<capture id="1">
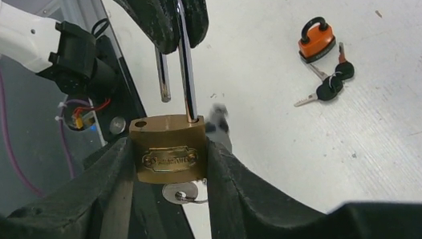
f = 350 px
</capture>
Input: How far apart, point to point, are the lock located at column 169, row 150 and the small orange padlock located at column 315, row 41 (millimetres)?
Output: 346
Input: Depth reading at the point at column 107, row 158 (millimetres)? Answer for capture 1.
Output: 116
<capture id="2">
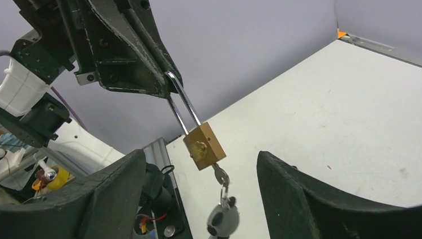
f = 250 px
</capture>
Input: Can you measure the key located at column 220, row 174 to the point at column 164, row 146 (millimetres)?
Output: 701
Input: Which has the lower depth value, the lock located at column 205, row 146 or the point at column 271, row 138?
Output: lock located at column 205, row 146
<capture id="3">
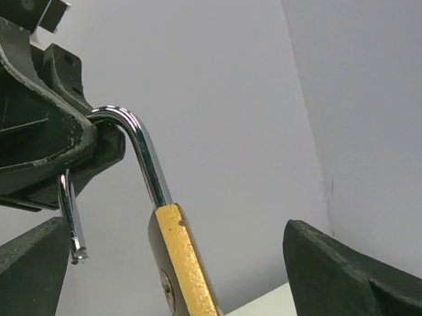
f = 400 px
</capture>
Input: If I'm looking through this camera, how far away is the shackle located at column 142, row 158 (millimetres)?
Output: 150
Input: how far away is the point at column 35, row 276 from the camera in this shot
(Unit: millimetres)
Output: 111
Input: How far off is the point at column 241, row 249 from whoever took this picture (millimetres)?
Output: 889
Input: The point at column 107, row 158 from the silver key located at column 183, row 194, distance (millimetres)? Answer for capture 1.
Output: 49
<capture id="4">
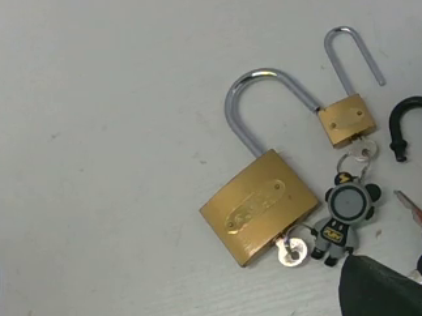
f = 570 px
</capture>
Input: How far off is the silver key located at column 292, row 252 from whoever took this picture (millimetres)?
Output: 373
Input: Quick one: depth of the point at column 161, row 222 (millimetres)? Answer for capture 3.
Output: 130
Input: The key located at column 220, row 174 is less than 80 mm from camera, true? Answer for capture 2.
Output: Nope.
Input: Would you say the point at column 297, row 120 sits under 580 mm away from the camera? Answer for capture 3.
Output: Nope.
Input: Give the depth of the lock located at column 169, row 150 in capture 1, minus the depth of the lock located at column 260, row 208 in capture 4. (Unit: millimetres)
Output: -241
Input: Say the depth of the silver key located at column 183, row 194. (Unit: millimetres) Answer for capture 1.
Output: 155
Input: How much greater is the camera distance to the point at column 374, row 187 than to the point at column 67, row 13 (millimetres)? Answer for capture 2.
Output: 279
